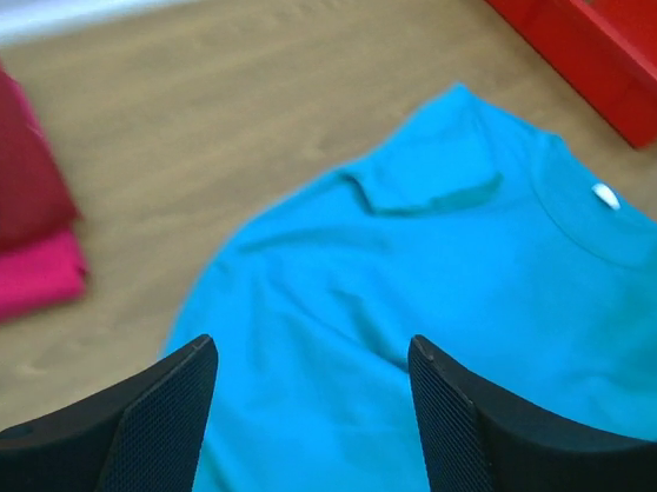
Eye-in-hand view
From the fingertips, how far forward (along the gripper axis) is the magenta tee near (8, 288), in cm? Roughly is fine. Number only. 12
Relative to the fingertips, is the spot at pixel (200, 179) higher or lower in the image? Higher
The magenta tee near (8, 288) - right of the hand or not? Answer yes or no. No
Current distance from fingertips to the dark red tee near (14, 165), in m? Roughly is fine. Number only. 0.31
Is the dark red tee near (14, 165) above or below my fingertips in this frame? Above
